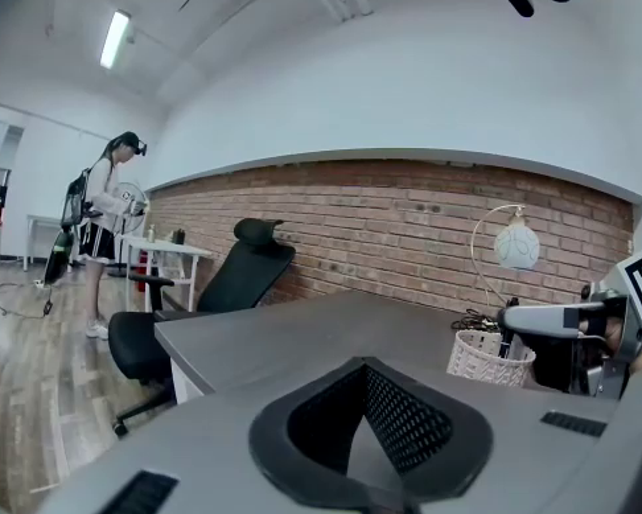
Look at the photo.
Q: Estimate the true distance between the spot at (x=349, y=142) and the spot at (x=315, y=128).
1. 6 centimetres
2. 3 centimetres
3. 27 centimetres
4. 12 centimetres
A: 3
Q: depth of the spot at (x=349, y=142)
1. 91 centimetres
2. 187 centimetres
A: 1
Q: Of the spot at (x=219, y=230) and the spot at (x=352, y=72), which sits deeper in the scene?
1. the spot at (x=219, y=230)
2. the spot at (x=352, y=72)
A: 1
Q: checking depth order, the spot at (x=381, y=338) or the spot at (x=315, y=128) nearer the camera?
1. the spot at (x=315, y=128)
2. the spot at (x=381, y=338)
A: 2
Q: The spot at (x=338, y=134) — depth?
1. 170 centimetres
2. 305 centimetres
3. 547 centimetres
4. 95 centimetres
A: 4
Q: For this image, determine the depth of the spot at (x=227, y=344).
1. 127 centimetres
2. 62 centimetres
3. 30 centimetres
A: 3
Q: Not the pixel distance, the real one: how far is the spot at (x=227, y=344) from the spot at (x=381, y=338)?
1. 95 centimetres
2. 31 centimetres
3. 45 centimetres
4. 65 centimetres
A: 2
